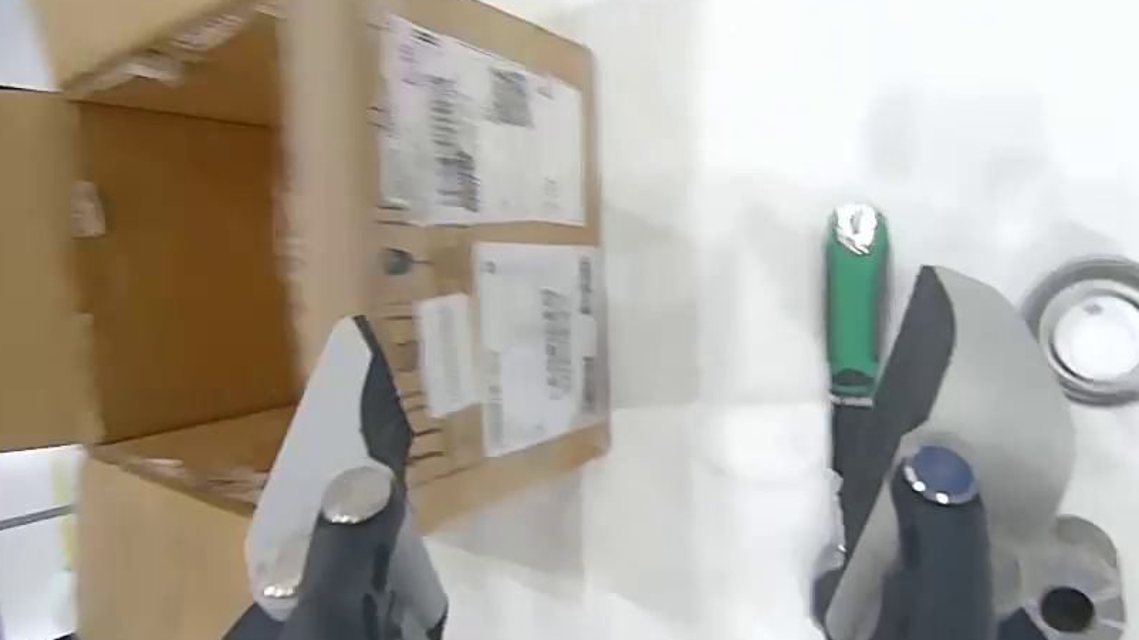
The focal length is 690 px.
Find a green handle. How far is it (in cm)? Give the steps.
Pixel: (858, 261)
Endpoints: (857, 205), (857, 402)
Apparent size = 402 - 205 = 197 px
Physical size ≈ 8.7 cm
Distance from the camera = focal length * physical size / apparent size = 690 * 8.7 / 197 = 30.5 cm
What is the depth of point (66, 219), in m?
0.442
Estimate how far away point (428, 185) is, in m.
0.288
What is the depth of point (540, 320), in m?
0.353
